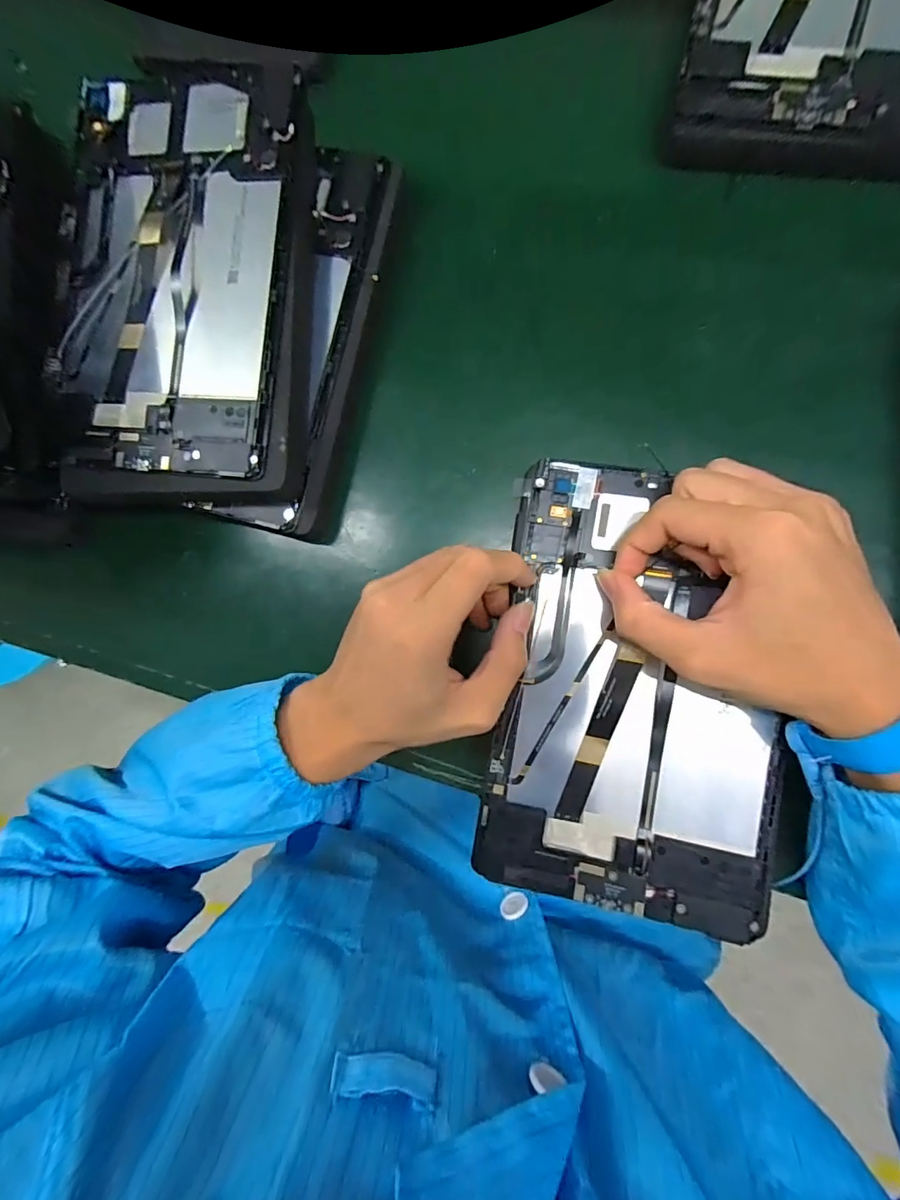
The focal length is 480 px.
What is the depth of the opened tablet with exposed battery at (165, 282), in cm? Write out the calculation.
Edge pixels: (194, 62), (174, 504)
True size ≈ 26.6 cm
Size in the image = √((194 − 174)² + (504 − 62)²) = 442 px
Depth = focal length × true size / size in the image = 480 × 26.6 / 442 = 28.9 cm
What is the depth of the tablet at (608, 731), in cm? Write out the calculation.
Edge pixels: (665, 472), (607, 909)
True size ≈ 24.3 cm
Size in the image = √((665 − 607)² + (909 − 472)²) = 441 px
Depth = focal length × true size / size in the image = 480 × 24.3 / 441 = 26.4 cm
